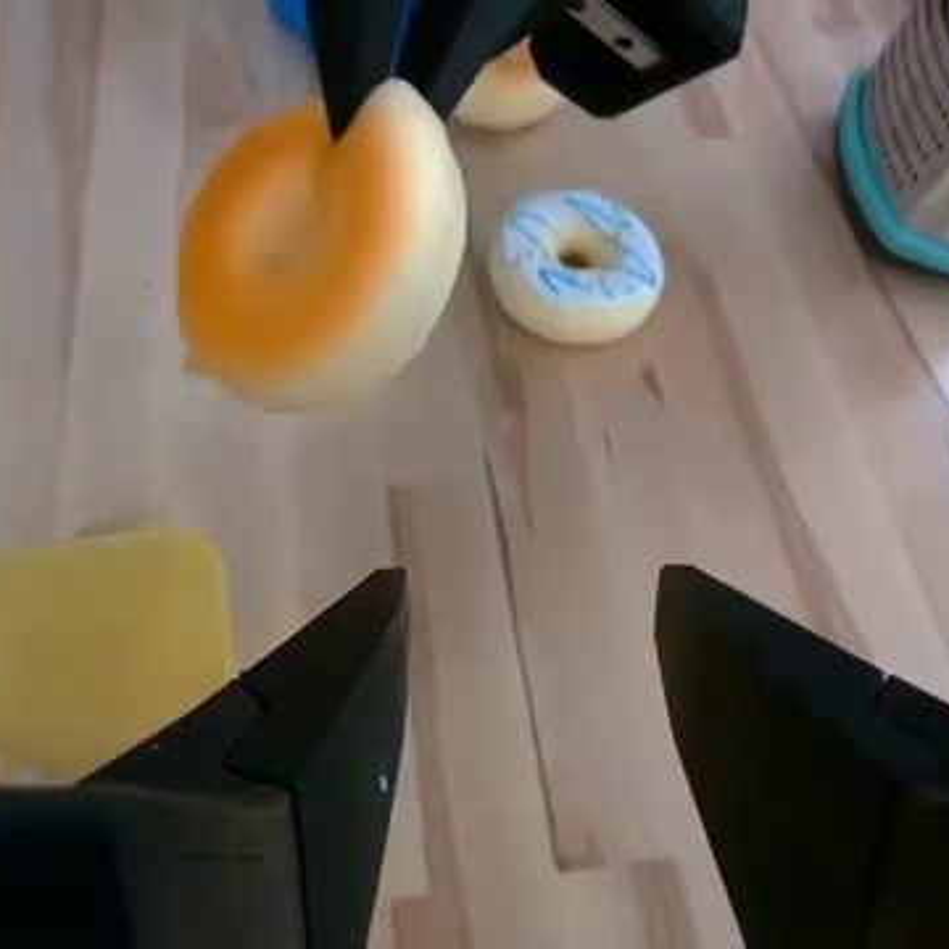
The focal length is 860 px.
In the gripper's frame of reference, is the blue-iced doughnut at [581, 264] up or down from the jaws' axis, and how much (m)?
0.002 meters up.
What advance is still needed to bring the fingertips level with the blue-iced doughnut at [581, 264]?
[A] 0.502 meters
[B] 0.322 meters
[B]
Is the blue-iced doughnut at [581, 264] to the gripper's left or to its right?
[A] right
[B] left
[A]
